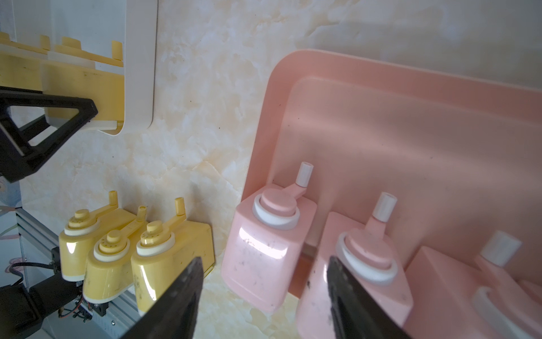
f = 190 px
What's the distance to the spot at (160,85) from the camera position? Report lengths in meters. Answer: 0.249 m
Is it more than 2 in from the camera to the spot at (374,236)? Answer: yep
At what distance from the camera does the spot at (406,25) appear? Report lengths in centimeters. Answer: 14.4 cm
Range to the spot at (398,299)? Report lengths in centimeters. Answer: 10.2 cm
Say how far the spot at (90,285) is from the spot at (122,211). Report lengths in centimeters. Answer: 10.5 cm
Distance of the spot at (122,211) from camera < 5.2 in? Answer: nope
